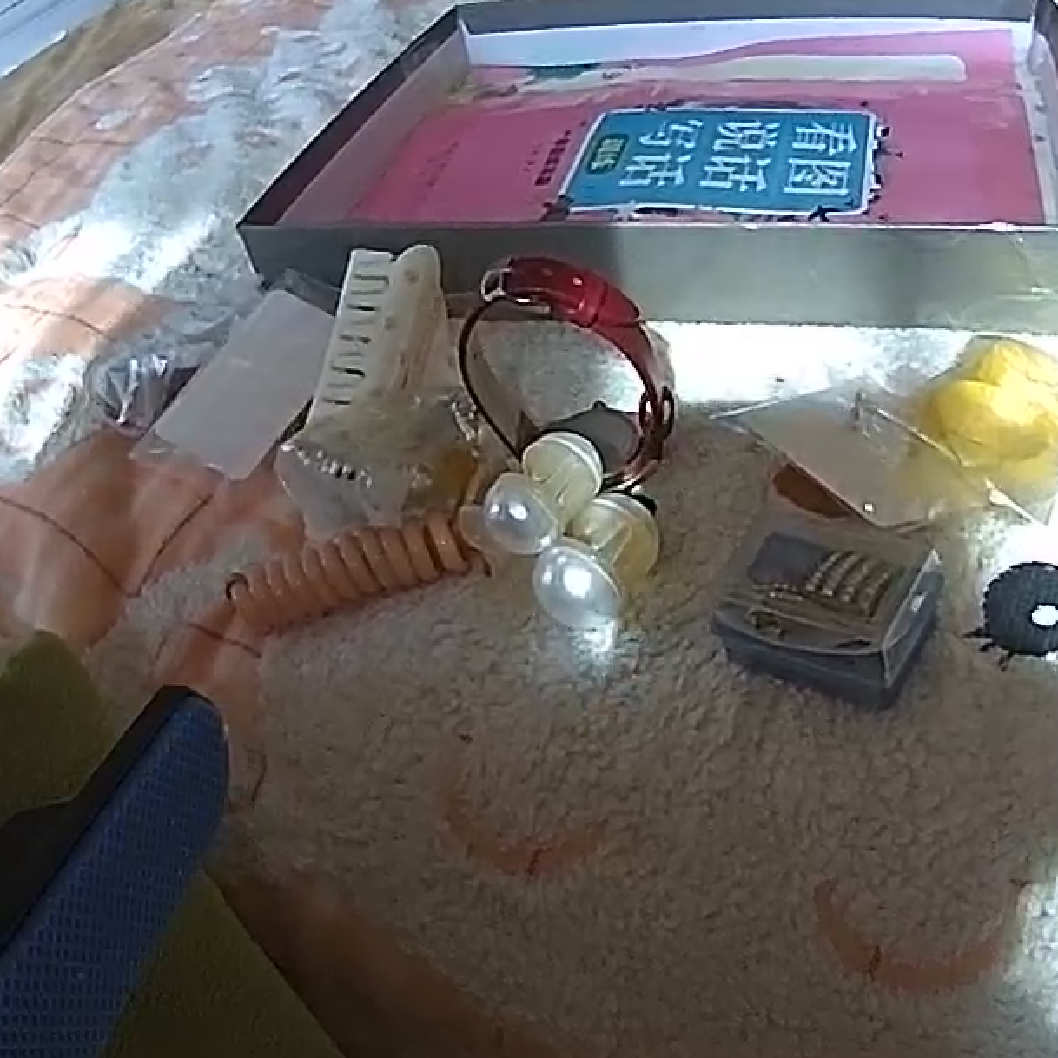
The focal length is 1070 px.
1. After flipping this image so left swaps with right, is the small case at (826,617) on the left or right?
Left
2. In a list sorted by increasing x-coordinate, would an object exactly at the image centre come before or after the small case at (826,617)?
Before
